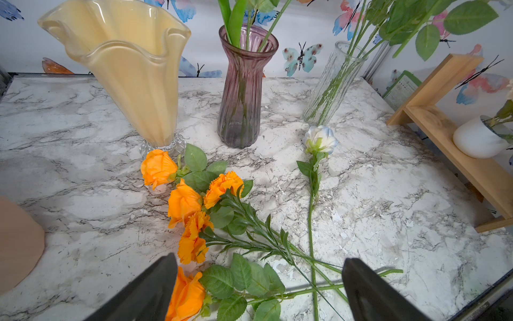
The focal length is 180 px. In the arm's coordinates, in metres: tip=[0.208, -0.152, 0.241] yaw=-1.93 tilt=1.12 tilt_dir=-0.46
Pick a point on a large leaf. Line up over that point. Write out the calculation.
Large leaf: pixel (216, 280)
Going straight down, the gripper lands at: (229, 292)
Error right in the image ≈ -0.020 m
Error up in the image ≈ 0.014 m
Image right, in the arm's axes = (cos(yaw), sin(yaw)) = (cos(-1.93), sin(-1.93)) = (-0.352, -0.936)
Image up, in the arm's axes = (-sin(yaw), cos(yaw)) = (0.936, -0.352)
Move = error right × image right + error up × image up = -0.020 × (-0.352, -0.936) + 0.014 × (0.936, -0.352) = (0.020, 0.014) m
Target = tip + move = (0.208, -0.152) + (0.020, 0.014) = (0.228, -0.138) m
Distance to move = √(0.020² + 0.014²) = 0.024 m
Already lined up (within 0.02 m)? 0.024 ≥ 0.02, so no
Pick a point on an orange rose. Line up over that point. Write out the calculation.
Orange rose: pixel (159, 166)
Going straight down, the gripper lands at: (229, 292)
Error right in the image ≈ -0.142 m
Error up in the image ≈ 0.172 m
Image right, in the arm's axes = (cos(yaw), sin(yaw)) = (cos(-1.93), sin(-1.93)) = (-0.352, -0.936)
Image up, in the arm's axes = (-sin(yaw), cos(yaw)) = (0.936, -0.352)
Move = error right × image right + error up × image up = -0.142 × (-0.352, -0.936) + 0.172 × (0.936, -0.352) = (0.211, 0.072) m
Target = tip + move = (0.208, -0.152) + (0.211, 0.072) = (0.419, -0.080) m
Distance to move = √(0.211² + 0.072²) = 0.223 m
Already lined up (within 0.02 m)? 0.223 ≥ 0.02, so no
